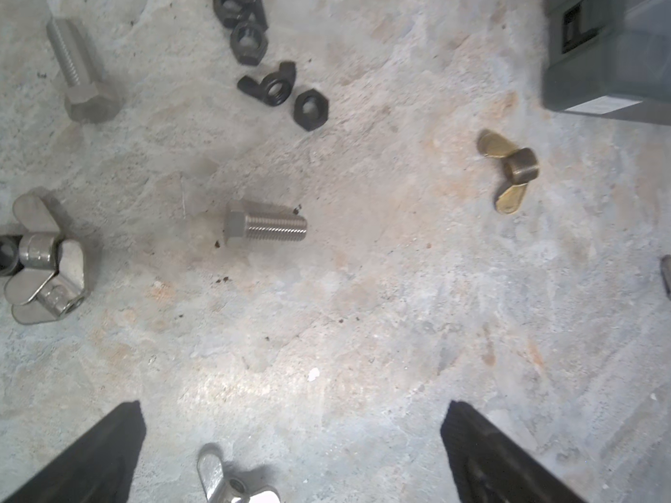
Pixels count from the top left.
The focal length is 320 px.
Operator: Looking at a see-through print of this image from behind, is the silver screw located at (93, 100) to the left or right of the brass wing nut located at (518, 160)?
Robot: right
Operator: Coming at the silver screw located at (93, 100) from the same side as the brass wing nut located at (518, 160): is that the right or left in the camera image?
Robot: right
